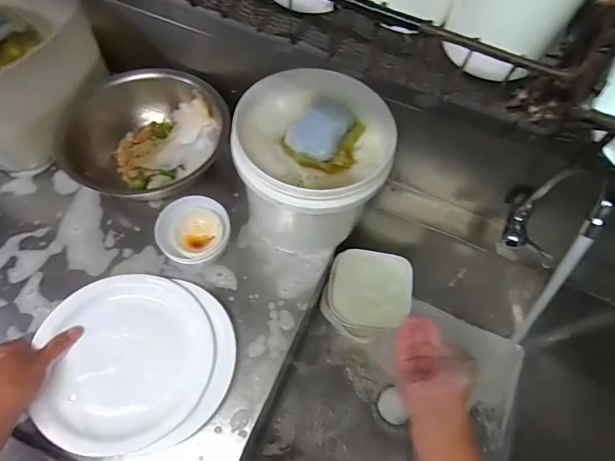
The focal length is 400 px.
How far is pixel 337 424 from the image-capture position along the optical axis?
836 mm

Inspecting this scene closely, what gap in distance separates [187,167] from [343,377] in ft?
1.793

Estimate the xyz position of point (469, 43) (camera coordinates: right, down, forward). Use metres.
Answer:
(0.080, -0.093, 0.197)

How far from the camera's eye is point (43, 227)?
645 mm

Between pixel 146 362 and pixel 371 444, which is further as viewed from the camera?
pixel 371 444

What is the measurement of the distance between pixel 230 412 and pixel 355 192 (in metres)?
0.342

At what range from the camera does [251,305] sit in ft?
2.005

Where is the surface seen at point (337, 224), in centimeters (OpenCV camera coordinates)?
(4.8, -0.9, 63.6)

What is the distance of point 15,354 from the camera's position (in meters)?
0.485

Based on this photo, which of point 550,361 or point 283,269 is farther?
point 550,361

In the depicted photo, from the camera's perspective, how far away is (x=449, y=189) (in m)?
0.709

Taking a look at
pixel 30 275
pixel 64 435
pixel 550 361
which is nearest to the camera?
pixel 64 435

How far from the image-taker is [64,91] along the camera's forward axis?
2.158 feet

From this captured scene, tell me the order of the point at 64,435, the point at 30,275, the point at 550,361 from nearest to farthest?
the point at 64,435
the point at 30,275
the point at 550,361

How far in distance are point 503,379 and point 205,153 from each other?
2.544ft

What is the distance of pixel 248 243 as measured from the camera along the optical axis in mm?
655

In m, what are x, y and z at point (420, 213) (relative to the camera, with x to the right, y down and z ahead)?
(0.204, -0.031, 0.717)

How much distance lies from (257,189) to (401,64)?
0.285 metres

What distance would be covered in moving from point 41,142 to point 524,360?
3.447 ft

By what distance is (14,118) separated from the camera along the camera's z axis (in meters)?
0.624

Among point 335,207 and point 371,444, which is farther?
point 371,444

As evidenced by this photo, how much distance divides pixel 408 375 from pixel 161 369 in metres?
0.334

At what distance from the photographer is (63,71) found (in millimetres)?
641
